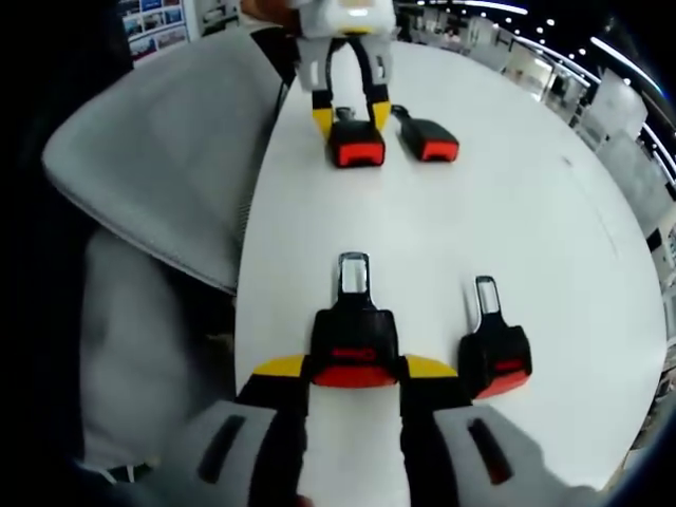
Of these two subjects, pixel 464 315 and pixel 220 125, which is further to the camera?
pixel 220 125

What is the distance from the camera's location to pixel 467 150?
239 mm

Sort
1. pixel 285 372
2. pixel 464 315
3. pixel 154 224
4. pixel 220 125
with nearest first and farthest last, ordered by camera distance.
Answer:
pixel 285 372
pixel 154 224
pixel 464 315
pixel 220 125

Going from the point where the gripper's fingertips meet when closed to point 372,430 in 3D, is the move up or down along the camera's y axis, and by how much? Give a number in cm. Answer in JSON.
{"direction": "down", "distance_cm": 4.6}

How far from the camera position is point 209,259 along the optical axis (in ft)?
0.48

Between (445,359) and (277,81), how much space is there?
0.53m

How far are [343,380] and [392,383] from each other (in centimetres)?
2.7

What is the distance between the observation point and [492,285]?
0.14 meters

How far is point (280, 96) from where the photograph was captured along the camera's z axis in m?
0.35

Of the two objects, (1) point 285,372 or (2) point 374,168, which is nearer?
(1) point 285,372

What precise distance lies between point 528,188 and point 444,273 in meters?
0.20

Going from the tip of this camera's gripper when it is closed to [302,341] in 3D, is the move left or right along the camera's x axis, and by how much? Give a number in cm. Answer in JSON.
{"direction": "left", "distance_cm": 3.2}

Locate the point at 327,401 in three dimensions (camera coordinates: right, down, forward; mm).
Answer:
(-11, 90, 120)

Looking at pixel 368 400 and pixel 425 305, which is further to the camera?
pixel 425 305

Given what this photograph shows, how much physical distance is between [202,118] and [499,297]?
1.059 ft

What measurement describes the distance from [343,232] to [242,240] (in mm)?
97

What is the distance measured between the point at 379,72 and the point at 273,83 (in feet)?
0.94

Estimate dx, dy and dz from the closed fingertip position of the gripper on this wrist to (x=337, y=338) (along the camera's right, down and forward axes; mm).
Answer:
(-8, -18, -8)

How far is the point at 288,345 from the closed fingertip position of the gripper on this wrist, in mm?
43

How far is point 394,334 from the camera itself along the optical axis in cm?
12.1

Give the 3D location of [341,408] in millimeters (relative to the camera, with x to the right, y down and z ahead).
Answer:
(-2, 93, 118)

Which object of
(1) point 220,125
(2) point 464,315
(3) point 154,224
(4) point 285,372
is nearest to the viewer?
(4) point 285,372

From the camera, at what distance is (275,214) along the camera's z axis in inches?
7.39

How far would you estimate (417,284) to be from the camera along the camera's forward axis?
0.16 m

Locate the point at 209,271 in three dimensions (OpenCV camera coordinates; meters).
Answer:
(-0.101, 0.009, 0.145)

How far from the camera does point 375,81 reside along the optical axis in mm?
175

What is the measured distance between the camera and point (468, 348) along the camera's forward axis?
11.9 cm
